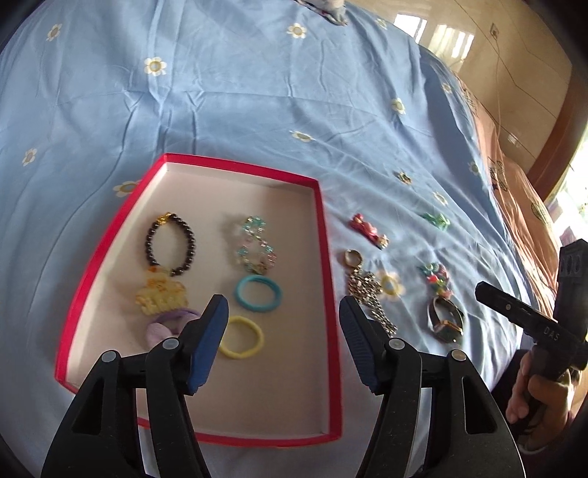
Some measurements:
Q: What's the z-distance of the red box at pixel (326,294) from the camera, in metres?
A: 0.194
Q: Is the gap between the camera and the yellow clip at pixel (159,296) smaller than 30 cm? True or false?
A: True.
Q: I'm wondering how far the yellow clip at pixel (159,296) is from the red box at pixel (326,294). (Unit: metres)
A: 0.139
